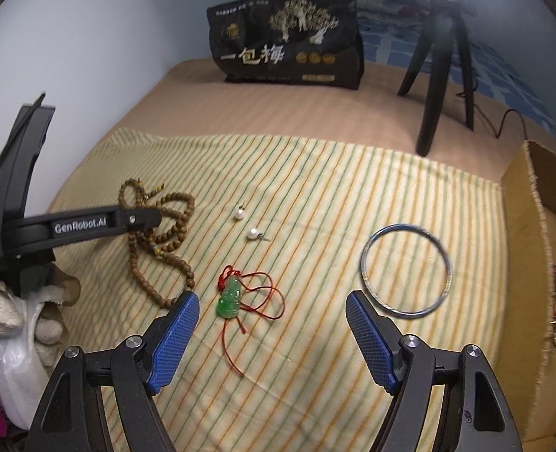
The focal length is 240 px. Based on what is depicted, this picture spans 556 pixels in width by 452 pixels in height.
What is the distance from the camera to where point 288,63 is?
0.28m

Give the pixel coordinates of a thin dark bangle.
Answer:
(405, 269)

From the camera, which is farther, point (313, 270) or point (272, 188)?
point (272, 188)

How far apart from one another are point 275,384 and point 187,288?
93mm

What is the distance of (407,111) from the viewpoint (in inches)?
9.44

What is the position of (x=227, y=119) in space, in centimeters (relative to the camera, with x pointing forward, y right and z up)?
(27.9, -6.4, 13.9)

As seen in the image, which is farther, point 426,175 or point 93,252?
point 93,252

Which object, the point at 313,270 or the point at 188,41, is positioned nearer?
the point at 313,270

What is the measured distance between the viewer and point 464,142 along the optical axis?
20.1 centimetres

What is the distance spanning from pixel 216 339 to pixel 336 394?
8.6 cm

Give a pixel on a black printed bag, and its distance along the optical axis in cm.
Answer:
(284, 37), 25.0 cm

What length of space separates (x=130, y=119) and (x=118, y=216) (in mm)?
366

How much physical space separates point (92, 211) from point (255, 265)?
0.11m

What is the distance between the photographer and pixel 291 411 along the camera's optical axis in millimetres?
109

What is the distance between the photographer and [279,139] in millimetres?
231

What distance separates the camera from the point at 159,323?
0.08m

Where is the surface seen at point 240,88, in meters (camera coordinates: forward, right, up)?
(0.326, -0.058, 0.218)

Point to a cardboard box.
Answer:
(537, 244)

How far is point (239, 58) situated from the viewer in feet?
0.97

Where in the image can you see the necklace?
[162,241]

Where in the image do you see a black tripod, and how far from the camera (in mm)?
[443,72], 146 mm

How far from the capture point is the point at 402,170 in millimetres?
186

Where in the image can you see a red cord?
(272,287)
